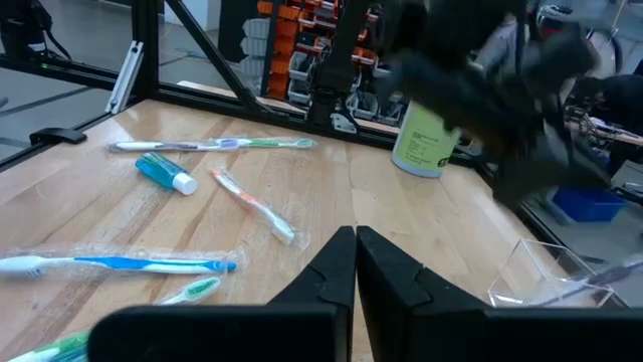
Give the two-axis move, ignoring depth, that centers the gripper on the toothbrush seen at (27,265). [cm] A rough figure will do.

Left by 25 cm, down by 10 cm.

how far till the fingertips are even with the toothbrush seen at (27,265)
[cm] A rough figure will do.

12 cm.

